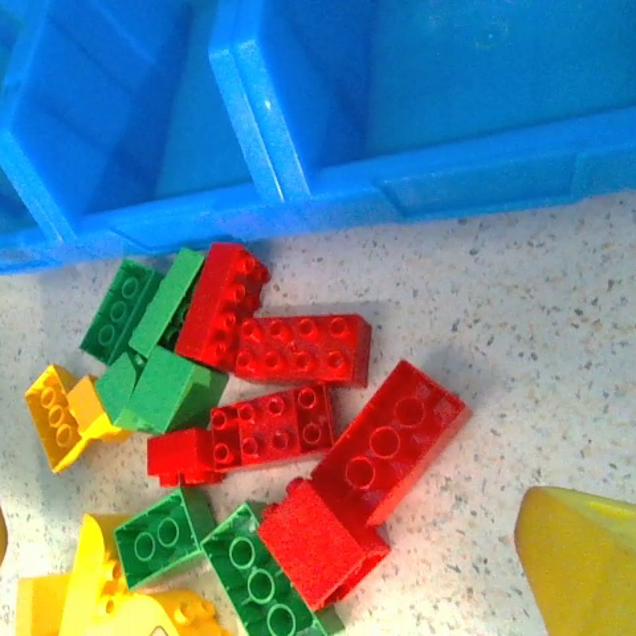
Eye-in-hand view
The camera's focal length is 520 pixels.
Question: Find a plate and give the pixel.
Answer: This photo doesn't show any plate.

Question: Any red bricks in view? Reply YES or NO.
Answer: YES.

